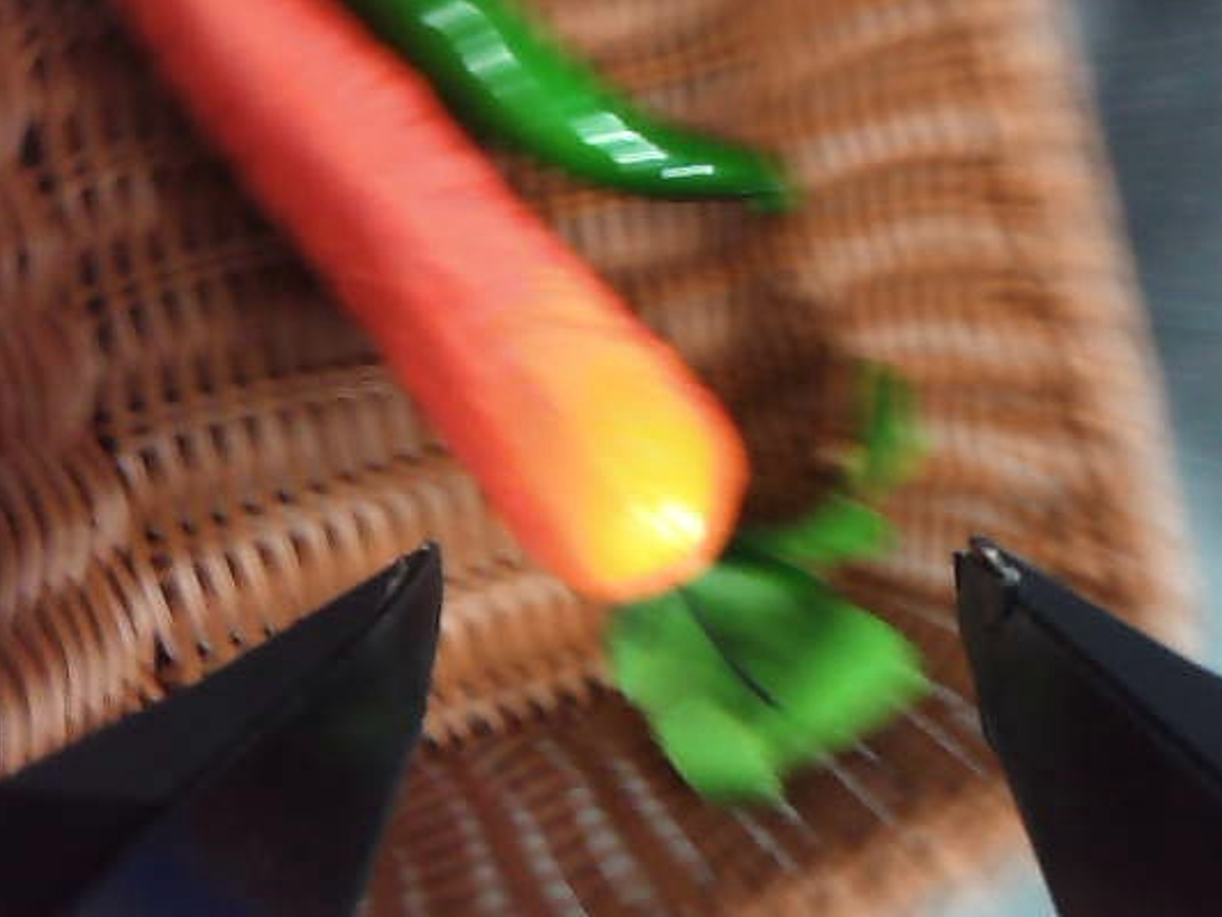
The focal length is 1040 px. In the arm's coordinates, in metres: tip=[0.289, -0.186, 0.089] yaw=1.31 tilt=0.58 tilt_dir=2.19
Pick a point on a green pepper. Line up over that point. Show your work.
Green pepper: pixel (483, 33)
Where the gripper would land: (628, 555)
Gap right in the image ≈ -0.020 m
Gap up in the image ≈ 0.086 m
Image right, in the arm's axes = (cos(yaw), sin(yaw)) = (cos(1.31), sin(1.31)) = (0.258, 0.966)
Image up, in the arm's axes = (-sin(yaw), cos(yaw)) = (-0.966, 0.258)
Move = gap right × image right + gap up × image up = -0.020 × (0.258, 0.966) + 0.086 × (-0.966, 0.258) = (-0.088, 0.003) m
Goal = tip + move = (0.289, -0.186) + (-0.088, 0.003) = (0.201, -0.183) m
Distance to move = √((-0.088)² + 0.003²) = 0.088 m
Lined up already (within 0.02 m)? 0.088 ≥ 0.02, so no
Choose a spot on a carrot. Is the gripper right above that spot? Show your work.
Carrot: pixel (446, 297)
Where the gripper would land: (628, 555)
Gap right in the image ≈ -0.027 m
Gap up in the image ≈ 0.039 m
Image right, in the arm's axes = (cos(yaw), sin(yaw)) = (cos(1.31), sin(1.31)) = (0.258, 0.966)
Image up, in the arm's axes = (-sin(yaw), cos(yaw)) = (-0.966, 0.258)
Move = gap right × image right + gap up × image up = -0.027 × (0.258, 0.966) + 0.039 × (-0.966, 0.258) = (-0.045, -0.016) m
Goal = tip + move = (0.289, -0.186) + (-0.045, -0.016) = (0.244, -0.202) m
Distance to move = √((-0.045)² + (-0.016)²) = 0.048 m
Lined up (within 0.02 m)? 0.048 ≥ 0.02, so no
